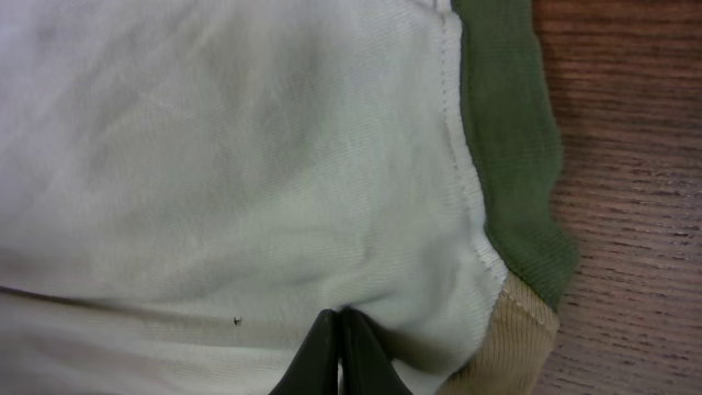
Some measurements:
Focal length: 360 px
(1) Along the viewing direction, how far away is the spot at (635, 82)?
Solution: 7.9 centimeters
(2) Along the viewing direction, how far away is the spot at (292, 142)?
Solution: 9.9 centimeters
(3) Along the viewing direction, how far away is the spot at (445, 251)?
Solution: 9.1 centimeters
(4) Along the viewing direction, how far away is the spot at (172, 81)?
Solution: 10.5 centimeters
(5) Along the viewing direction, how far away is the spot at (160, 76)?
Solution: 10.6 centimeters
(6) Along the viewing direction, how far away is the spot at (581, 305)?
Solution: 8.6 centimeters
